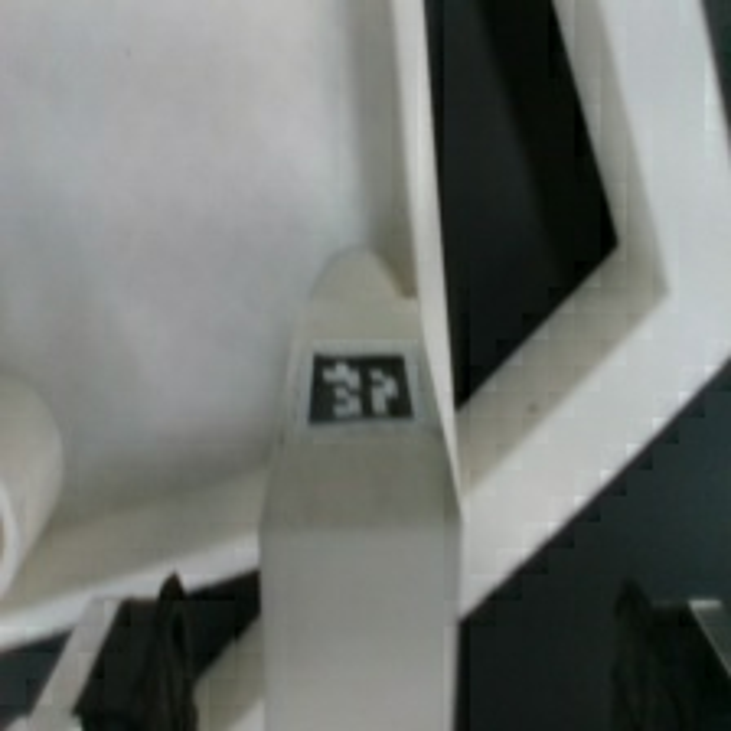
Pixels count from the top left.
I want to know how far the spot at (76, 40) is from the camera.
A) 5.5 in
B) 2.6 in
A) 5.5 in

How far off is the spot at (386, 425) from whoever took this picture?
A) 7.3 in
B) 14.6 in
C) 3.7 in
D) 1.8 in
C) 3.7 in

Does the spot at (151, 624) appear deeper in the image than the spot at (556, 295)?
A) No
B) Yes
A) No

